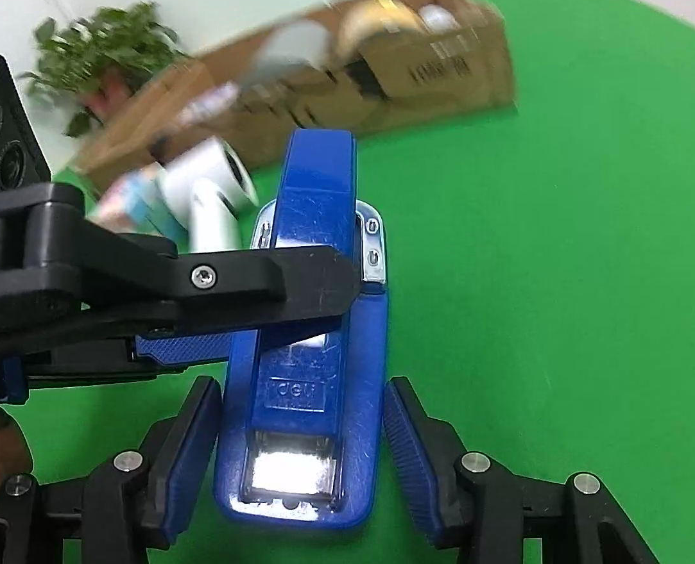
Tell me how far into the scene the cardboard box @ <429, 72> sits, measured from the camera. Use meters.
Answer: The cardboard box @ <429, 72> lies at roughly 0.289 m from the camera.
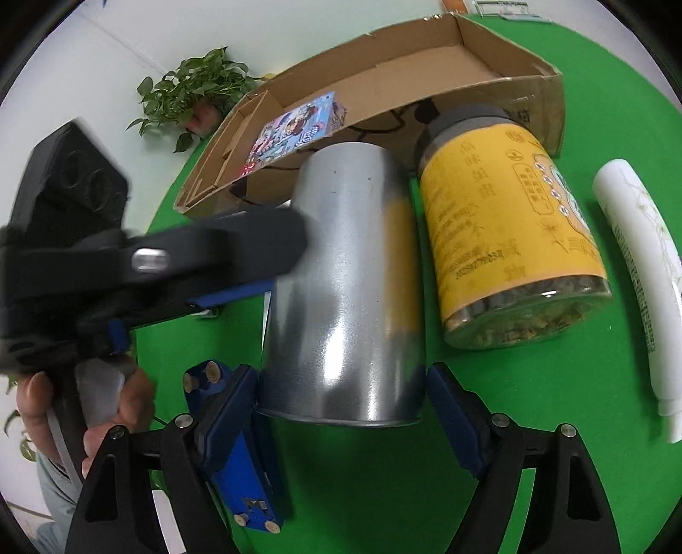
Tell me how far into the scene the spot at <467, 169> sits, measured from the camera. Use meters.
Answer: The spot at <467, 169> lies at roughly 0.094 m from the camera.
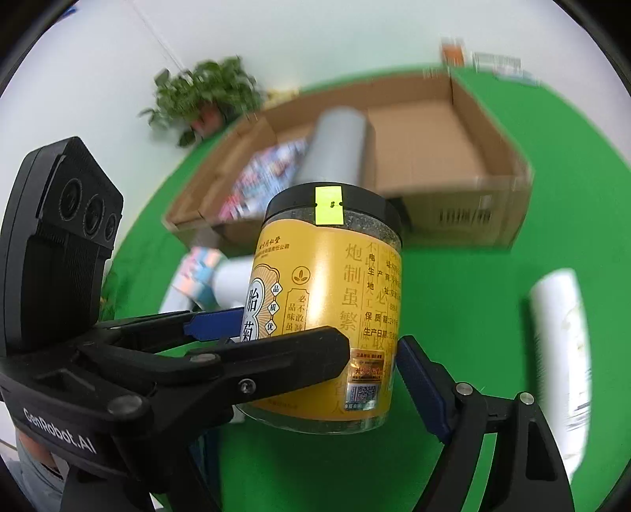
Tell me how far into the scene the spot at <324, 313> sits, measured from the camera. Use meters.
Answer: The spot at <324, 313> lies at roughly 0.100 m from the camera.
